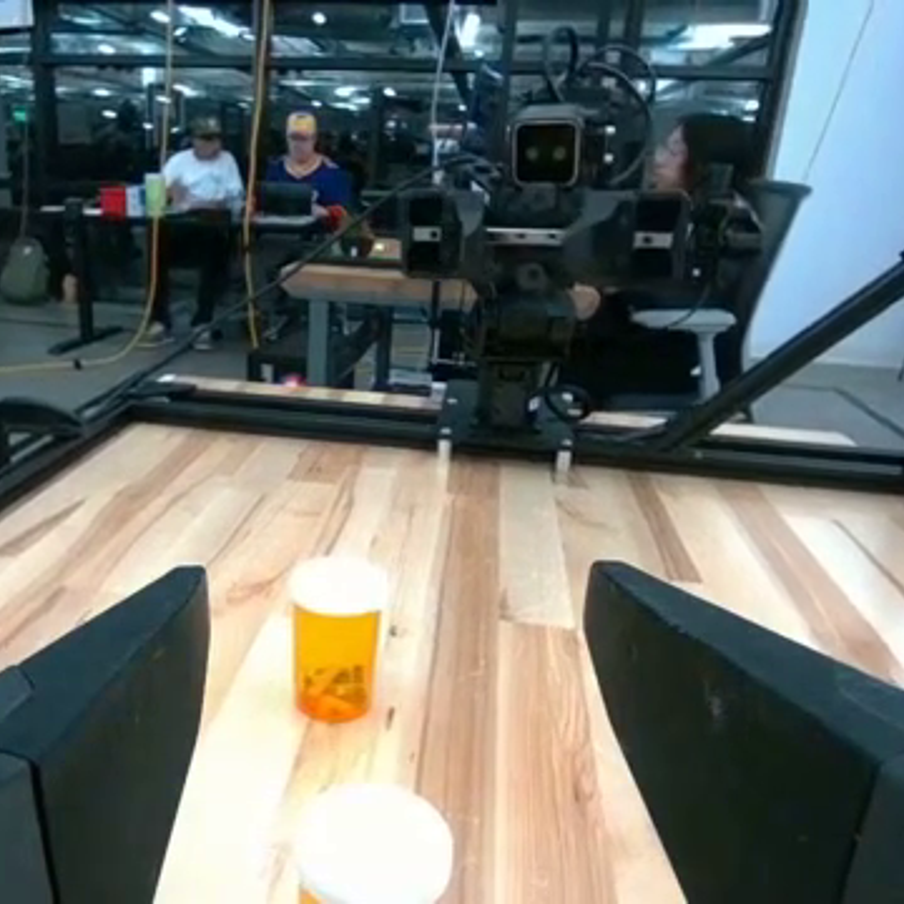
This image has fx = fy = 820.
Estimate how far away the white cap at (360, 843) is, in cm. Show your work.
Actual span ≈ 4.5 cm
Opposite edges: (295, 843), (453, 843)
Apparent span = 453 - 295 = 158 px
Depth = focal length * actual span / apparent span = 820 * 4.5 / 158 = 23.4 cm
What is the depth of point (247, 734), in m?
0.376
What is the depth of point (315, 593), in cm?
37.1
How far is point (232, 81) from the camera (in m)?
3.982
